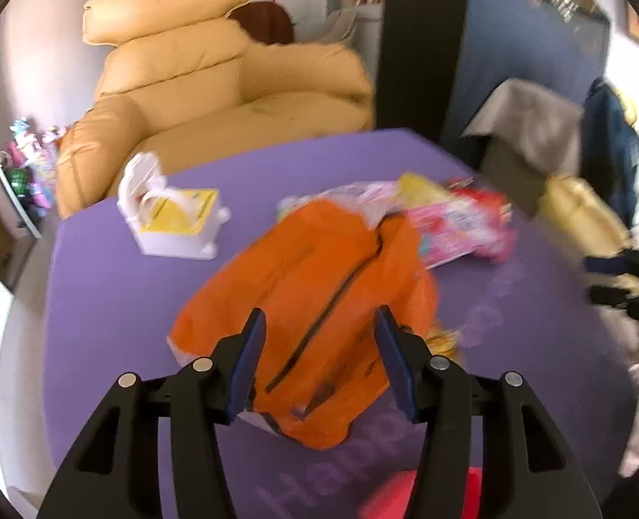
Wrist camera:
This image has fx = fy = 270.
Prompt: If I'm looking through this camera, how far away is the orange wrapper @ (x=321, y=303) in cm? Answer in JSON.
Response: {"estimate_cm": 12.1}

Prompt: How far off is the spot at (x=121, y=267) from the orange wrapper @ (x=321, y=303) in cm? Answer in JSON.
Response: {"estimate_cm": 18.6}

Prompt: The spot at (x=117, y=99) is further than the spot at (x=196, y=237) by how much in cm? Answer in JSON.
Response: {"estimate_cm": 22.9}

